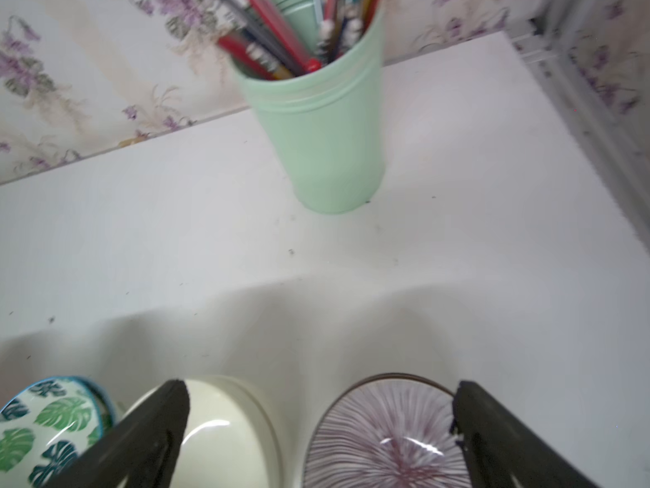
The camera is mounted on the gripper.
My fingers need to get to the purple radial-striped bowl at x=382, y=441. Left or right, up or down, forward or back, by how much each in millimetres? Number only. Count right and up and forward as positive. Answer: (46, -117, 52)
